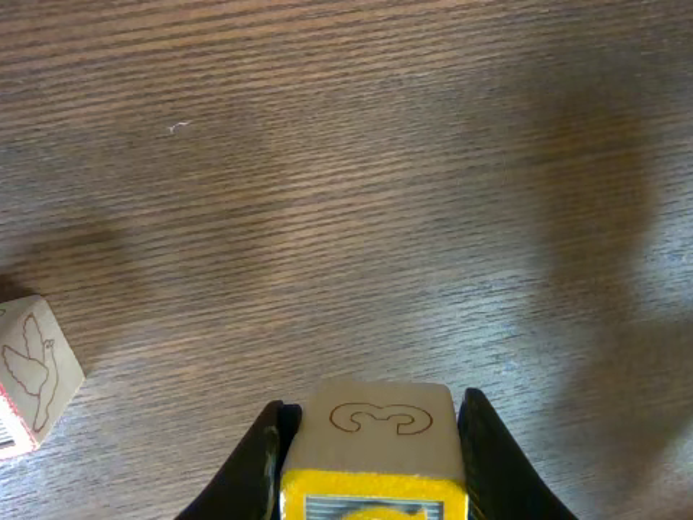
How far away does the spot at x=80, y=33 sit from the point where this was shot?
(1) 26 centimetres
(2) 11 centimetres
(3) 17 centimetres
=> (2)
How far away does the spot at x=6, y=240 sit from the point where this was shot?
(1) 41 centimetres
(2) 13 centimetres
(3) 7 centimetres
(4) 23 centimetres
=> (2)
How far away does the spot at x=513, y=234 sit from the point where this was shot?
(1) 14 centimetres
(2) 10 centimetres
=> (1)
